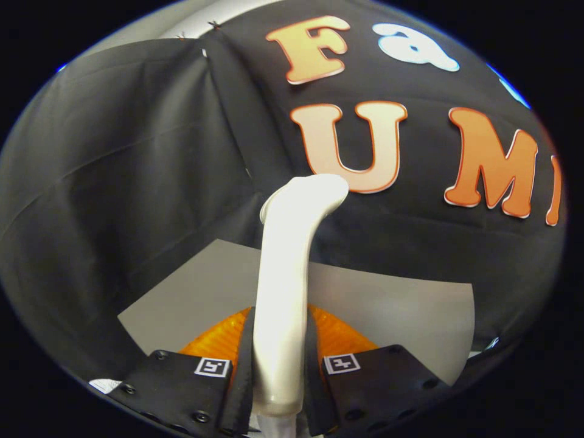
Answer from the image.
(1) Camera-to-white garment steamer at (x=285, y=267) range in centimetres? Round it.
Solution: Approx. 13 cm
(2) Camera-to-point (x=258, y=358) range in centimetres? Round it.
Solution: Approx. 8 cm
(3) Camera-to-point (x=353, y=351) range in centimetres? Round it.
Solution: Approx. 8 cm
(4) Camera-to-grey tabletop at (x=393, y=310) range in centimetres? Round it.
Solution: Approx. 23 cm
